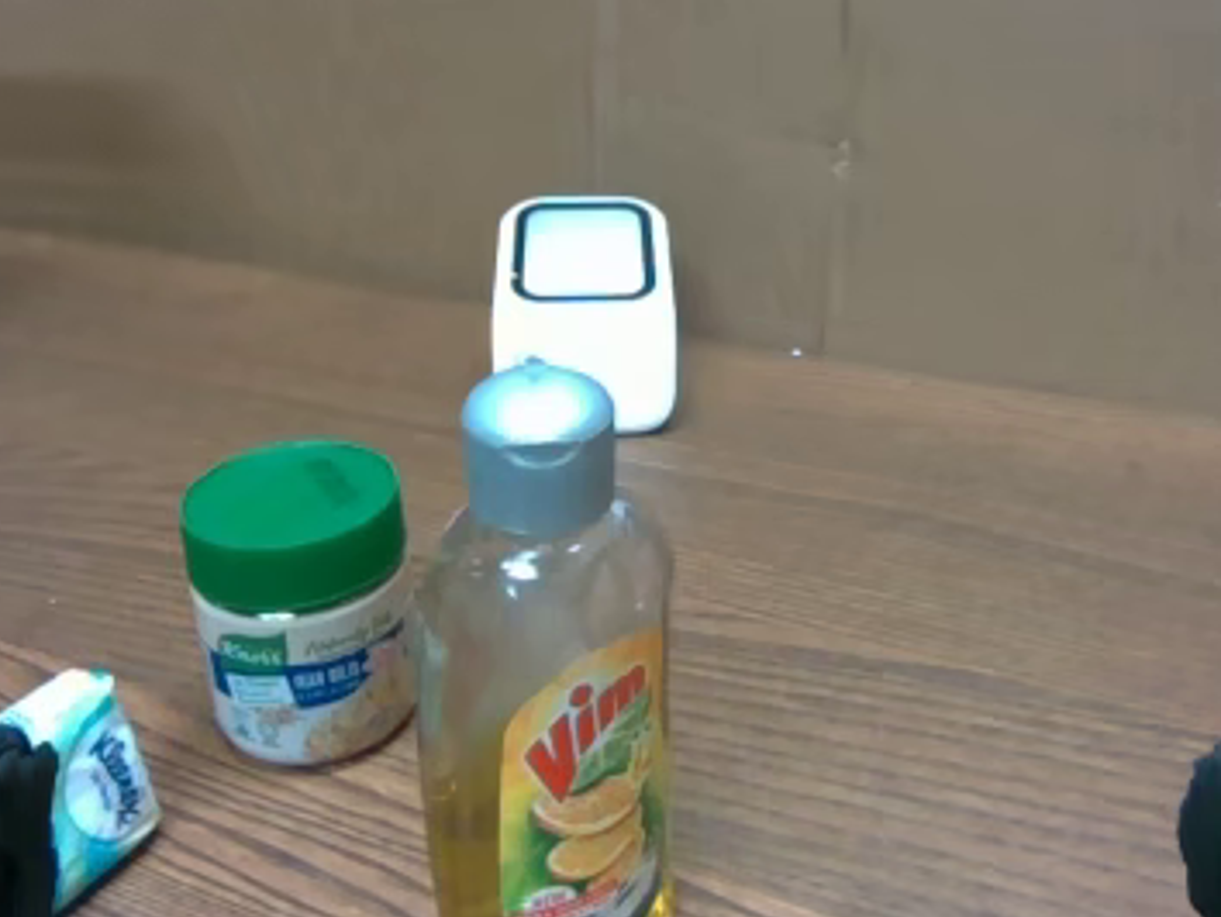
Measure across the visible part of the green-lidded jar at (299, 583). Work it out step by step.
True size ≈ 10.2 cm
Endpoints: (284, 441), (320, 763)
Size in the image = √((320 − 284)² + (763 − 441)²) = 324 px
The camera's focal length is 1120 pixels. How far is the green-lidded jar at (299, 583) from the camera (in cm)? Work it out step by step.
Depth = focal length × true size / size in the image = 1120 × 10.2 / 324 = 35.3 cm
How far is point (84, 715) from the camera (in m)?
0.302
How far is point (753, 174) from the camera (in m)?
0.633
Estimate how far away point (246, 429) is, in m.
0.565
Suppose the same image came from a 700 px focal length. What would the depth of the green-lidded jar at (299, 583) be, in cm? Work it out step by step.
Depth = focal length × true size / size in the image = 700 × 10.2 / 324 = 22.0 cm
